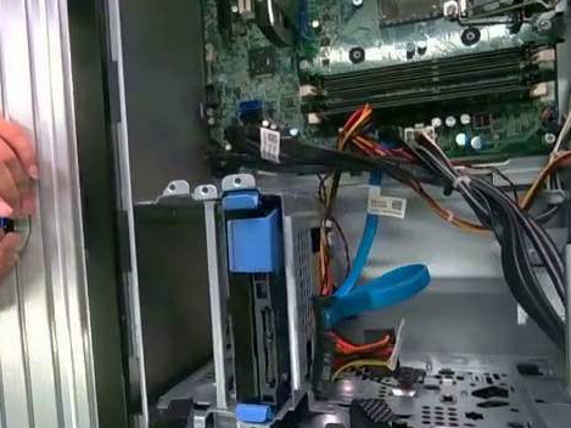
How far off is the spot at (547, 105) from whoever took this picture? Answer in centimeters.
32.6 centimeters
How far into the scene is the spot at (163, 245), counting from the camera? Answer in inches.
12.3 inches
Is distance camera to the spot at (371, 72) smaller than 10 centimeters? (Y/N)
N
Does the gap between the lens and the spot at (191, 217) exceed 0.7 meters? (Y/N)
N
